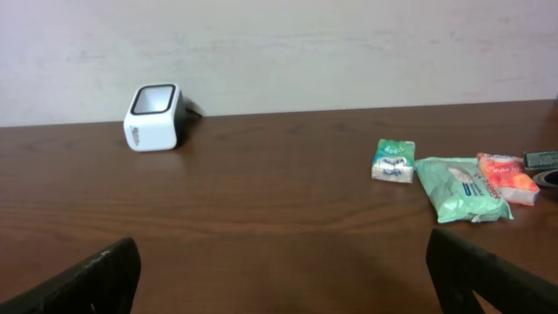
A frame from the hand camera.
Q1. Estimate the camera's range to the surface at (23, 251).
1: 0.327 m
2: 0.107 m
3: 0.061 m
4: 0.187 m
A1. 1

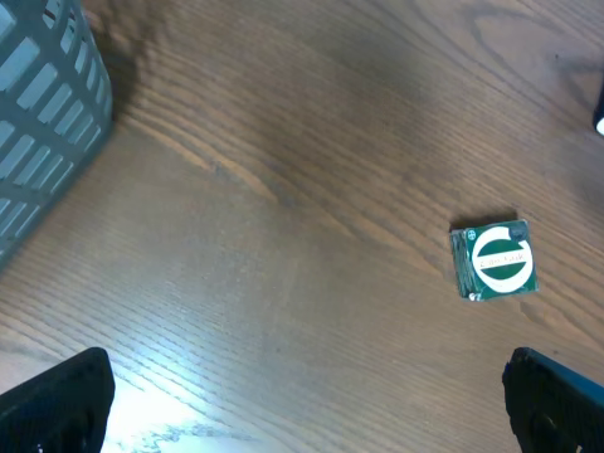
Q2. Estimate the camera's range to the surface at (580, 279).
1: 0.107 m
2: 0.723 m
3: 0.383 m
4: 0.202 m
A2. 3

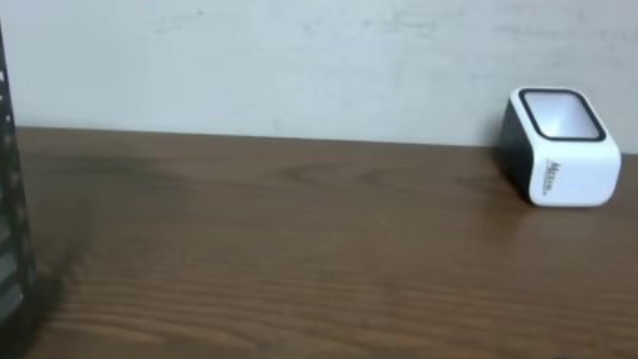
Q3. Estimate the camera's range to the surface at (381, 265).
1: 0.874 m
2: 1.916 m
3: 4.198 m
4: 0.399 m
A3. 4

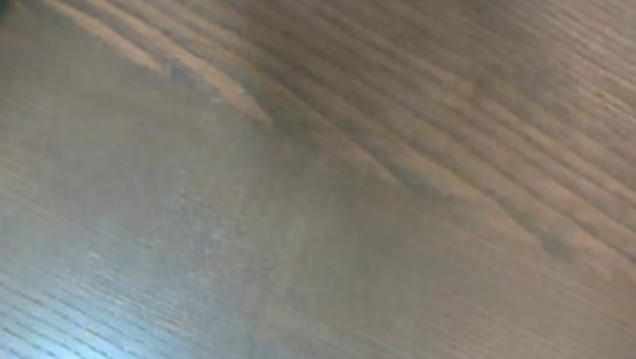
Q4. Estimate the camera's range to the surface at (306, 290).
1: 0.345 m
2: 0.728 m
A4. 1

